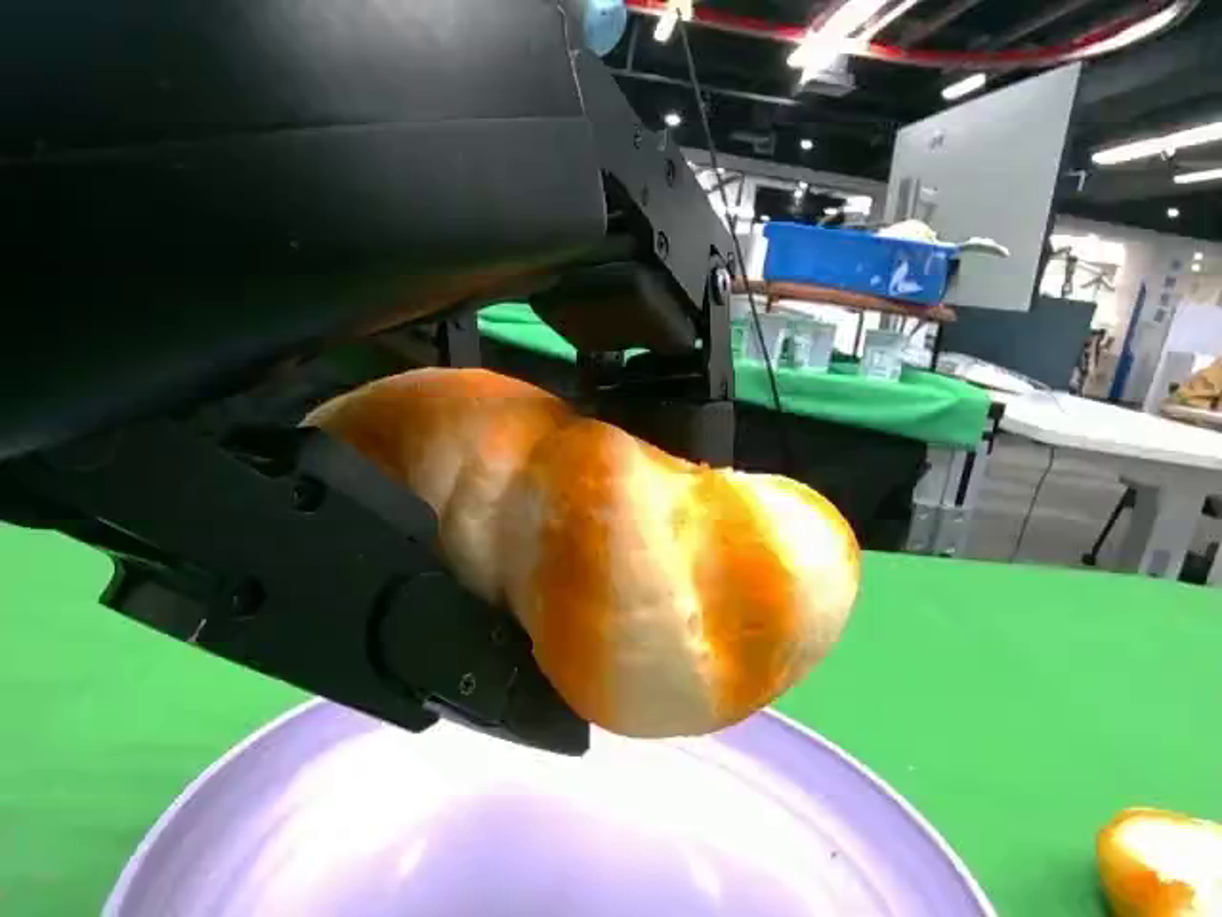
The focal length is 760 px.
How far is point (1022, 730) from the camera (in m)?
0.308
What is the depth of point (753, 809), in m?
0.228
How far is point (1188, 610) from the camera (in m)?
0.476
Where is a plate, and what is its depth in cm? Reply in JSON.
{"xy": [556, 841], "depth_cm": 21.1}
